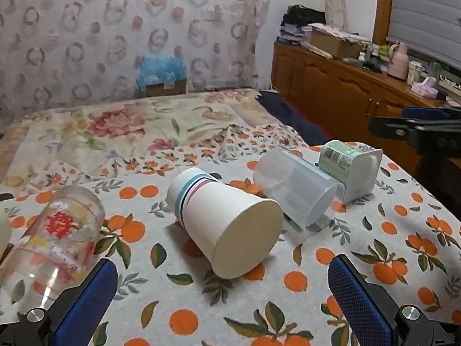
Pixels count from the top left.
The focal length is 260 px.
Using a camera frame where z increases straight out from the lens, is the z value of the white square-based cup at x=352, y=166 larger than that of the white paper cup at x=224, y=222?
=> yes
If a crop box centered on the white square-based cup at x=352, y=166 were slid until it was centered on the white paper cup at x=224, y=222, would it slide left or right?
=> left
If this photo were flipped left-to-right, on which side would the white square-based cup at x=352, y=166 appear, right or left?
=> left
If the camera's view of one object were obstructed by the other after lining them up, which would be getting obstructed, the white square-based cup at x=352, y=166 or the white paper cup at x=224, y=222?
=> the white square-based cup
